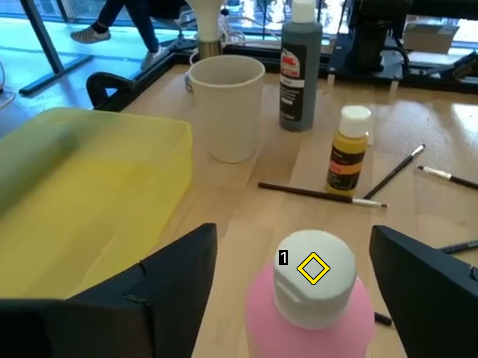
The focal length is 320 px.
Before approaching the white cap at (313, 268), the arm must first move 6 millimetres to the right and 6 millimetres down.
